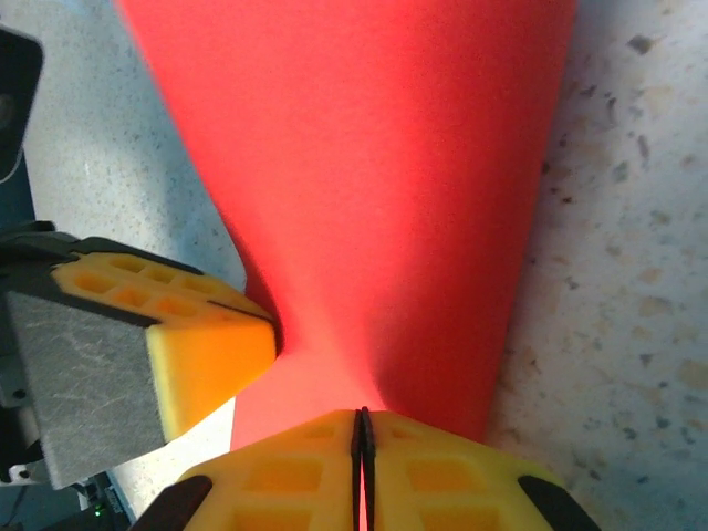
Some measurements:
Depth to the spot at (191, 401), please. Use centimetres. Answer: 12cm.
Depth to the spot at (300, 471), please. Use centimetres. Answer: 7cm.
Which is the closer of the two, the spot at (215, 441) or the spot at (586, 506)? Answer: The spot at (586, 506).
